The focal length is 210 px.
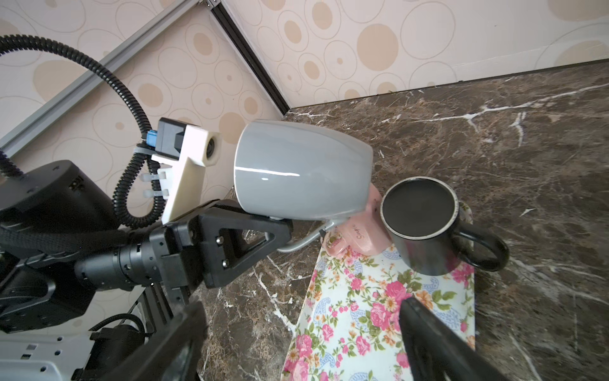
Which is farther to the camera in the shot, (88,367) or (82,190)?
(88,367)

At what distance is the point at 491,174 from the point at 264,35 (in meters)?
0.694

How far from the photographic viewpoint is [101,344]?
338 millimetres

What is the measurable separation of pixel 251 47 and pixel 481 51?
659 mm

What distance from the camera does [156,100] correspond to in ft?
1.997

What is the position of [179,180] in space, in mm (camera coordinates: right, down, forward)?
(-107, -6, 182)

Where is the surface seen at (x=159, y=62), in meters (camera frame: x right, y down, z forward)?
(-0.410, -0.335, 0.599)

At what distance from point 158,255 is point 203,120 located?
634mm

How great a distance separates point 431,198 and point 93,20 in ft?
2.599

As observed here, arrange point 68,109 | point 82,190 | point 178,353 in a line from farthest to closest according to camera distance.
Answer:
point 68,109, point 82,190, point 178,353

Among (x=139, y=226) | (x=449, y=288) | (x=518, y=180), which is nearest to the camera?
(x=139, y=226)

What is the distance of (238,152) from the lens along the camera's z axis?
16.0 centimetres

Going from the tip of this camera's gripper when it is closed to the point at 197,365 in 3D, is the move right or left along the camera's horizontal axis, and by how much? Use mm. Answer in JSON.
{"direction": "left", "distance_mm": 43}

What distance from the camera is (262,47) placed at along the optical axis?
71.4 cm

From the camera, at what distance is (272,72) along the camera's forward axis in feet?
2.580

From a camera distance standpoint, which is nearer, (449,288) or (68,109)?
(449,288)

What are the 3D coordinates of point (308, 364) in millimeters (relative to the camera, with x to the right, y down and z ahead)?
(5, 230, 297)

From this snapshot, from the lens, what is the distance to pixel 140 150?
0.185 metres

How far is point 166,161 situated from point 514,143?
0.458 meters

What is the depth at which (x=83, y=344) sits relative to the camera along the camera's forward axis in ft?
1.070

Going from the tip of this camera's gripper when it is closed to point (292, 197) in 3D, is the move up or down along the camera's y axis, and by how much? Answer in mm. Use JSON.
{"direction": "up", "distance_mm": 44}

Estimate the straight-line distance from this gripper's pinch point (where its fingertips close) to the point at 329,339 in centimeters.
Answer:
25.6

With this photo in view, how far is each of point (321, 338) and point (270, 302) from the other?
0.395 ft

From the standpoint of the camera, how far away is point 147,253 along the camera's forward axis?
0.622 feet

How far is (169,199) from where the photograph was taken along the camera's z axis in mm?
182

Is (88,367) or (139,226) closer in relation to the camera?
(139,226)

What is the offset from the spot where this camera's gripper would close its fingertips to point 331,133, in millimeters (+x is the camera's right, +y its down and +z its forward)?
(22, -91, 74)
